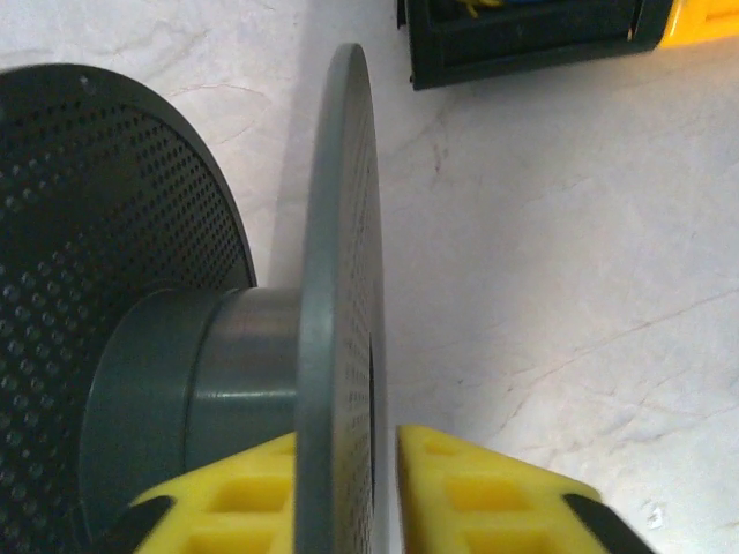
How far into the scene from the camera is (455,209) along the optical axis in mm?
243

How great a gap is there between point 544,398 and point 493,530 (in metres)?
0.185

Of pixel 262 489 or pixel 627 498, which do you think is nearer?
pixel 262 489

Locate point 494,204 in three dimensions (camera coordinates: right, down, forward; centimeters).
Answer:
(7.0, -3.9, 24.1)

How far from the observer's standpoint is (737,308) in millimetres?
225

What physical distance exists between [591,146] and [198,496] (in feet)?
0.827

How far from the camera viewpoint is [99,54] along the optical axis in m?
0.272

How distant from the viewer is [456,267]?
238 mm

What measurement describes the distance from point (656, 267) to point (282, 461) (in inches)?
9.05

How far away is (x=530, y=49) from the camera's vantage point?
0.217 m

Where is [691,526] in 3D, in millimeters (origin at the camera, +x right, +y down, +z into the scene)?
(156, 118, 213)

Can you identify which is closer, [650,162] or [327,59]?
[650,162]

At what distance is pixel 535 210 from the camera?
240 mm

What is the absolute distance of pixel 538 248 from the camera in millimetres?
237

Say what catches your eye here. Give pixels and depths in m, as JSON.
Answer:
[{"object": "tabletop", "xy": [554, 231], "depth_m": 0.237}]

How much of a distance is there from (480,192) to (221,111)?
155 millimetres

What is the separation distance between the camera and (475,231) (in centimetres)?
24.0

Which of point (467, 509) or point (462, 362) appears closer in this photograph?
point (467, 509)
